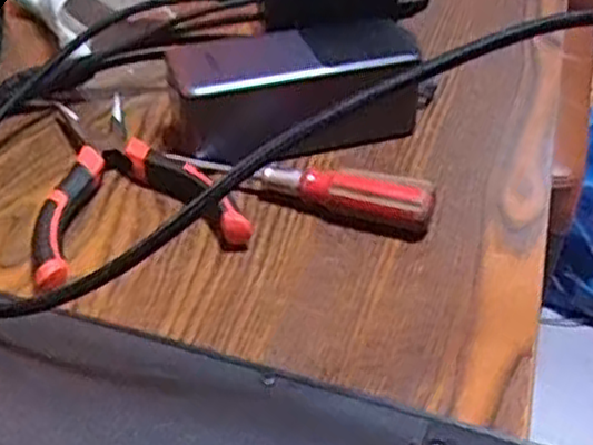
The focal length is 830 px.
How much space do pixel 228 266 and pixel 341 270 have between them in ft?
0.167

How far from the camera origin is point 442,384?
32.4cm

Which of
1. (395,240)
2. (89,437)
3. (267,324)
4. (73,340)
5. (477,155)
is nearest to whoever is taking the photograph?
(89,437)

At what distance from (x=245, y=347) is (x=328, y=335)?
1.38 inches

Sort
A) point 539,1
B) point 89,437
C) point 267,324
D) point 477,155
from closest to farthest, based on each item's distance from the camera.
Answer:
point 89,437, point 267,324, point 477,155, point 539,1

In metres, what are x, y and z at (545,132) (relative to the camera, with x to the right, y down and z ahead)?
(0.145, -0.052, 0.481)

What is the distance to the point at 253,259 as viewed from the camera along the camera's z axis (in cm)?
38.4

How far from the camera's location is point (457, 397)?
319 mm

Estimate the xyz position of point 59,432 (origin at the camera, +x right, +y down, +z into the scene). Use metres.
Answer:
(-0.073, 0.064, 0.258)

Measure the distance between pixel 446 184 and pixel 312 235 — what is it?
78 mm

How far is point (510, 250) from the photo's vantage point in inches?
15.15

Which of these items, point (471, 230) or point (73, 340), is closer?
point (73, 340)

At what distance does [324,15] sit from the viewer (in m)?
0.452

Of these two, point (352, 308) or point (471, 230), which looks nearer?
point (352, 308)

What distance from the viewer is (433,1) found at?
2.116 feet

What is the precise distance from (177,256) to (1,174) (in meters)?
0.116

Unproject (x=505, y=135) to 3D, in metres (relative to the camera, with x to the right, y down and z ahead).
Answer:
(0.117, -0.049, 0.463)

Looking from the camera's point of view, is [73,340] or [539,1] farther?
[539,1]

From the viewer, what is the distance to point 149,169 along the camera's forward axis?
1.370ft

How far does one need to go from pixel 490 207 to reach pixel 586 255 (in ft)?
3.056

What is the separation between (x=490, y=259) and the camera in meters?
0.380

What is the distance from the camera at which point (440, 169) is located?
17.15 inches

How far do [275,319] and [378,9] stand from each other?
0.192 meters
